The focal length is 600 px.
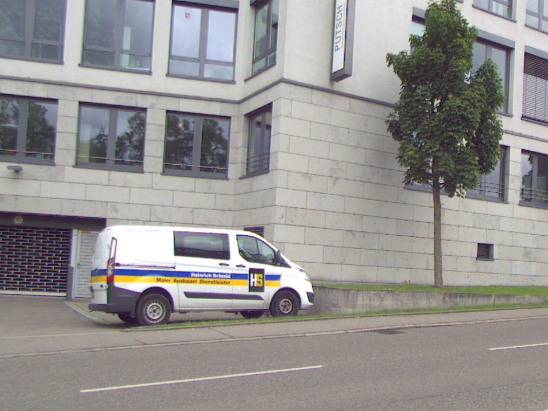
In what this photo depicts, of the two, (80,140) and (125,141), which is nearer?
(80,140)

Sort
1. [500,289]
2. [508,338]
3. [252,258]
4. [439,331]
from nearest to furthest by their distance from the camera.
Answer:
[508,338], [439,331], [252,258], [500,289]

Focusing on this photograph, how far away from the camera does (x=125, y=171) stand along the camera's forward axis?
19.6m

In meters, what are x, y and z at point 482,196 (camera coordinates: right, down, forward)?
(7.50, -0.29, 21.15)

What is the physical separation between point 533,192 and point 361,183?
30.2 ft

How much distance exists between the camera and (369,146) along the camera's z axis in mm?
18854

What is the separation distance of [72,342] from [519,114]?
18.4 m

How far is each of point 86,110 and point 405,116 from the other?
11.6 meters

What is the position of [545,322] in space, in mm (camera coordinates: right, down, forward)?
(5566, 2305, 11890)

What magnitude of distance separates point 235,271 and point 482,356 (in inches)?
240

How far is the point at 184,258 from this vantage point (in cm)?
1239

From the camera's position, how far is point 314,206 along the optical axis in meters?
17.9

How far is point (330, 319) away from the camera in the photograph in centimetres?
1209

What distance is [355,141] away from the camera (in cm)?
1868

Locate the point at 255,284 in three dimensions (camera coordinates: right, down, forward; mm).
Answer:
(-390, 1635, 12981)

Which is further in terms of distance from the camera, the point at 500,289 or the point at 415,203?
the point at 415,203

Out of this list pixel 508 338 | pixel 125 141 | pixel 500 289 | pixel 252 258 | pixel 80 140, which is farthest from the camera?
pixel 125 141

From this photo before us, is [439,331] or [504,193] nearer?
[439,331]

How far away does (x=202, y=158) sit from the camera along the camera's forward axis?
21.5m

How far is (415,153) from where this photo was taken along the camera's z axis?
16.4 m

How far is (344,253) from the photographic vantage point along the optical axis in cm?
1830

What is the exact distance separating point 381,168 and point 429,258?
343 cm

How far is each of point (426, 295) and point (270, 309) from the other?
4421 millimetres
